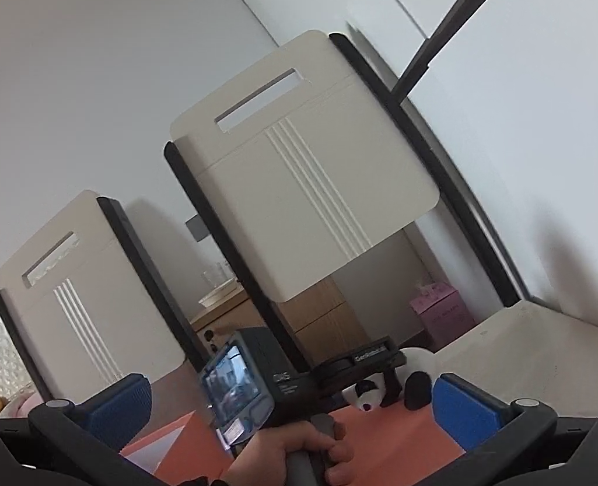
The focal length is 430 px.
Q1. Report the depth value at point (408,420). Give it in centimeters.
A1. Approx. 40.6cm.

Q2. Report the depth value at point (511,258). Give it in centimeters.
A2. Approx. 58.0cm.

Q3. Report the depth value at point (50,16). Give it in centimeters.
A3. Approx. 150.0cm.

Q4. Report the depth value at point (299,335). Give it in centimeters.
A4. Approx. 111.6cm.

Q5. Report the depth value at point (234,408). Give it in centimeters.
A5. Approx. 34.5cm.

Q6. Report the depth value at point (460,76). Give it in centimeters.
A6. Approx. 41.1cm.

